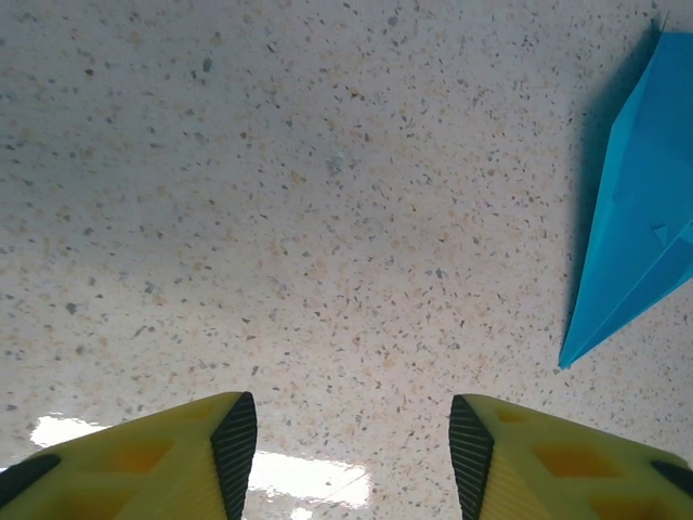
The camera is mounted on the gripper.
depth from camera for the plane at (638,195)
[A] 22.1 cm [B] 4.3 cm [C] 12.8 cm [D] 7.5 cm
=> [A]
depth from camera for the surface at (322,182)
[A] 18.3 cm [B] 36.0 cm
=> [A]
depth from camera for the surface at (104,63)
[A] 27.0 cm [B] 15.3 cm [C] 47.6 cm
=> [B]
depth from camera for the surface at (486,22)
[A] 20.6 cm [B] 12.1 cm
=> [A]
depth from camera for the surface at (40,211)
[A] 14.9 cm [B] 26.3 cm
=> [A]
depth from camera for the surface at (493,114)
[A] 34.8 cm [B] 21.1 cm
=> [B]
